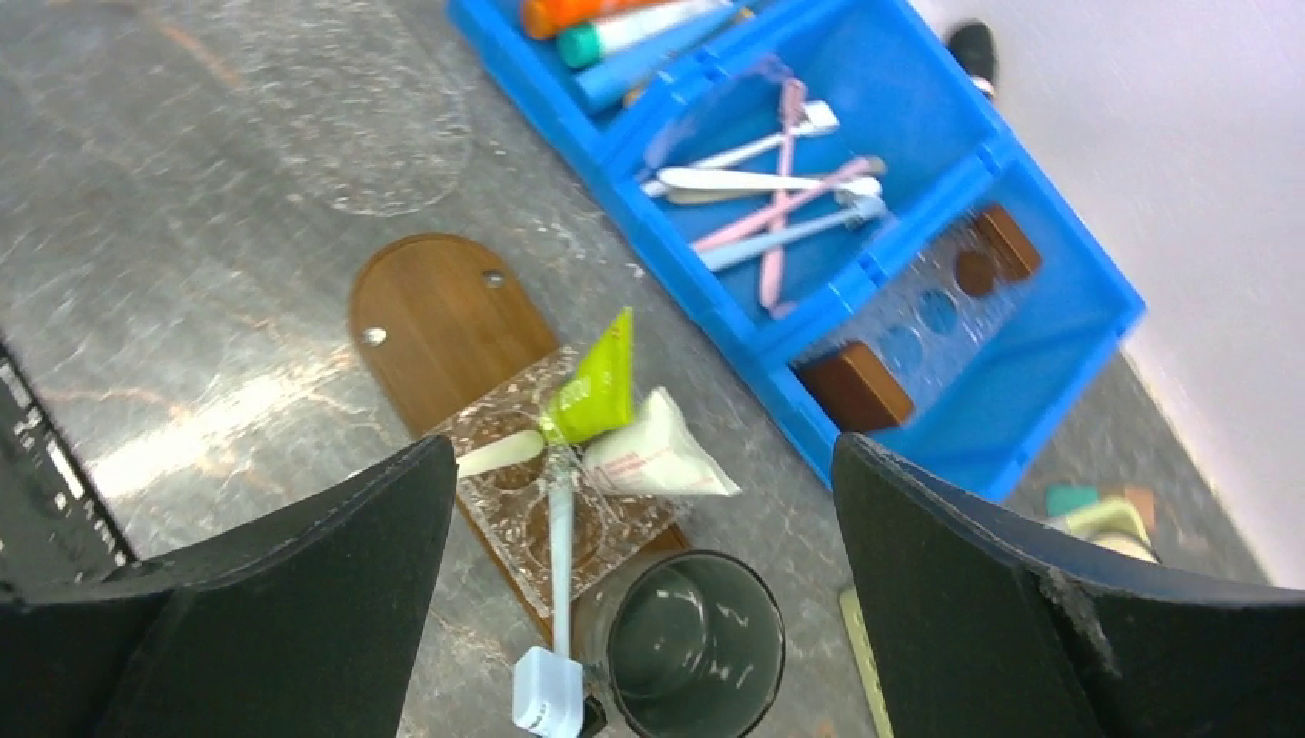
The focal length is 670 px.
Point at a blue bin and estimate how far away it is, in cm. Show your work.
Location: (857, 46)
Endpoints: (672, 294), (955, 64)
Span in pixels = √((955 − 672)² + (294 − 64)²) = 365 px
True span ≈ 24.9 cm
Distance = focal length × true span ÷ span in pixels = 670 × 24.9 ÷ 365 = 45.7 cm
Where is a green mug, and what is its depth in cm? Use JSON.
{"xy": [677, 621], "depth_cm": 39.0}
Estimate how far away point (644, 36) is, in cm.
47.5
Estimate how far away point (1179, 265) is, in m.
0.558
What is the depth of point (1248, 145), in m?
0.486
